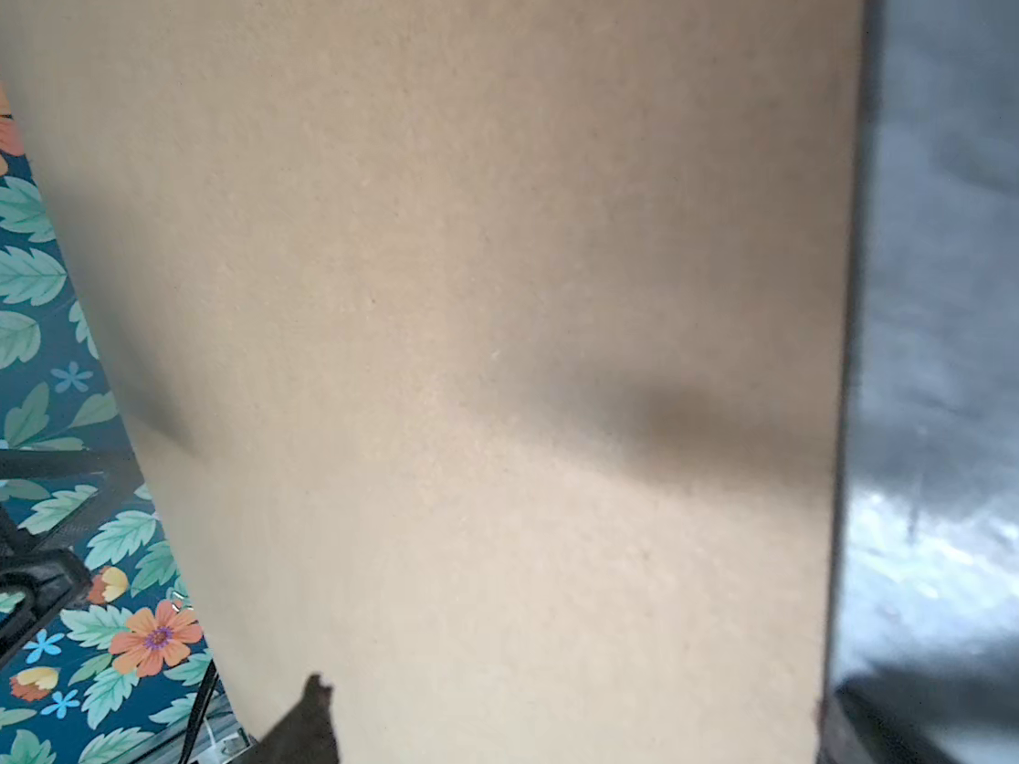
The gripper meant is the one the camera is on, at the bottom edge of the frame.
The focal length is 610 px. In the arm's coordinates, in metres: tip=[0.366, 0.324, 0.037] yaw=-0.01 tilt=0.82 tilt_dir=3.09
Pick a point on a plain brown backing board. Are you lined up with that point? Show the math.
Plain brown backing board: pixel (435, 109)
Going straight down, the gripper lands at: (657, 641)
Error right in the picture ~ -0.047 m
Error up in the picture ~ 0.081 m
Picture right, in the arm's axes = (cos(yaw), sin(yaw)) = (cos(-0.01), sin(-0.01)) = (1.000, -0.010)
Picture up, in the arm's axes = (-sin(yaw), cos(yaw)) = (0.010, 1.000)
Move = error right * picture right + error up * picture up = -0.047 * (1.000, -0.010) + 0.081 * (0.010, 1.000) = (-0.046, 0.081) m
Target = tip + move = (0.366, 0.324) + (-0.046, 0.081) = (0.320, 0.405) m
Distance to move = sqrt((-0.046)**2 + 0.081**2) = 0.093 m
Lined up (within 0.02 m)? 0.093 >= 0.02, so no
